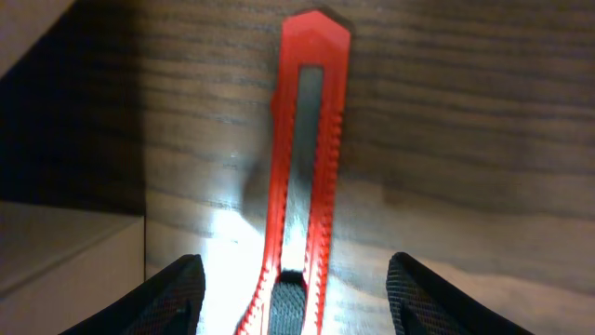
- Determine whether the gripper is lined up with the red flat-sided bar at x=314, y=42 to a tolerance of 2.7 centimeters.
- No.
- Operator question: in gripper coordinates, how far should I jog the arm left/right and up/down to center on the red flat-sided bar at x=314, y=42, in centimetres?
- 1 centimeter to the right, 7 centimeters up.
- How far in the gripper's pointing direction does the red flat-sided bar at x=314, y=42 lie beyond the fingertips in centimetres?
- About 4 centimeters.
